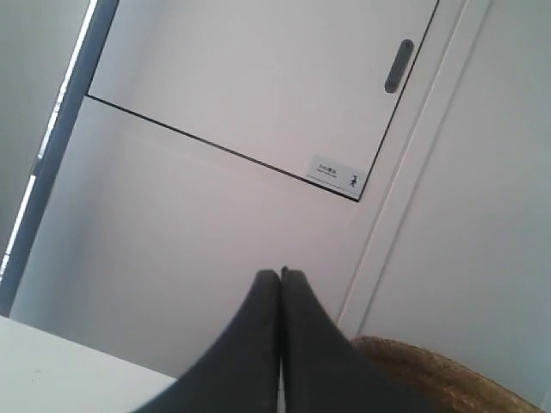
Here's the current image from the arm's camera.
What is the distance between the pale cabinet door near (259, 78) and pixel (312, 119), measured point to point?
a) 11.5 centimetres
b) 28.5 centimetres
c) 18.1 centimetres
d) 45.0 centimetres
c) 18.1 centimetres
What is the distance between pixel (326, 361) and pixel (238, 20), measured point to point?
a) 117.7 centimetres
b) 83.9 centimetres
a) 117.7 centimetres
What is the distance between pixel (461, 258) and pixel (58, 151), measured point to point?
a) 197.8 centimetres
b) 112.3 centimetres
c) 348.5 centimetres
b) 112.3 centimetres
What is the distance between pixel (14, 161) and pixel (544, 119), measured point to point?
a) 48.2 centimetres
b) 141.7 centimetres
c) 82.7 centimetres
b) 141.7 centimetres
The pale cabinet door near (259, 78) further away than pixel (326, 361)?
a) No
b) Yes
b) Yes
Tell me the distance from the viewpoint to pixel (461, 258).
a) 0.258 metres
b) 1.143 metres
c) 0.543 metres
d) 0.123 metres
b) 1.143 metres
